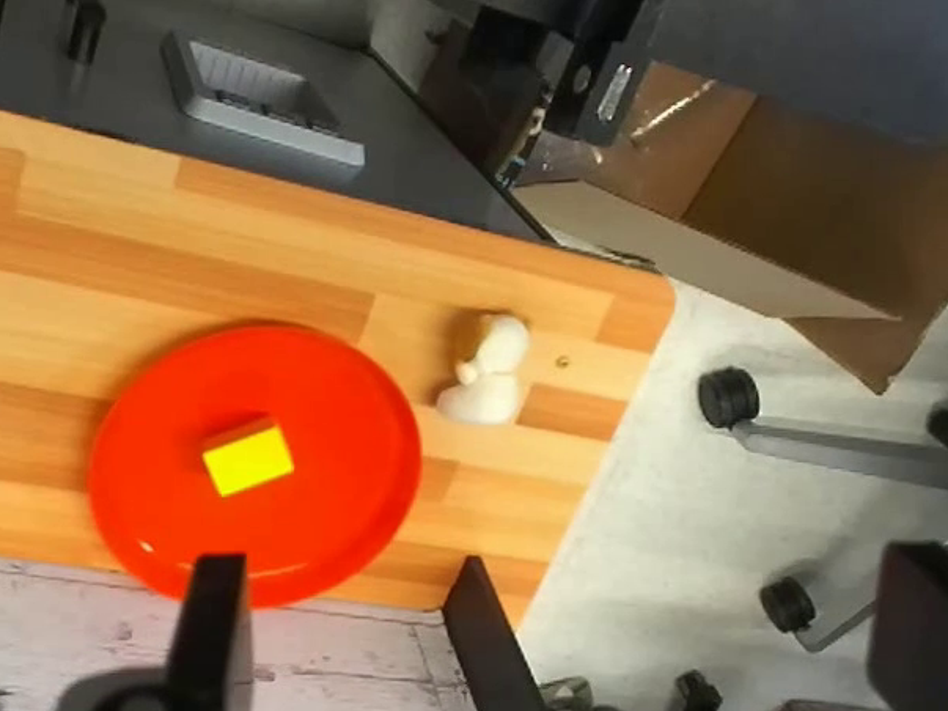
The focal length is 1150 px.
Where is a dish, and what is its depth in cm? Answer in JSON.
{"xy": [341, 398], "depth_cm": 63.3}
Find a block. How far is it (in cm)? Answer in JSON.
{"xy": [247, 460], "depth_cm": 62.1}
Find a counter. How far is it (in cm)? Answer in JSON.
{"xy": [41, 274], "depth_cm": 56.6}
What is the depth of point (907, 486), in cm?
150.5
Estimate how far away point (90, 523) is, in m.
0.65
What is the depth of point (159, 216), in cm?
56.2
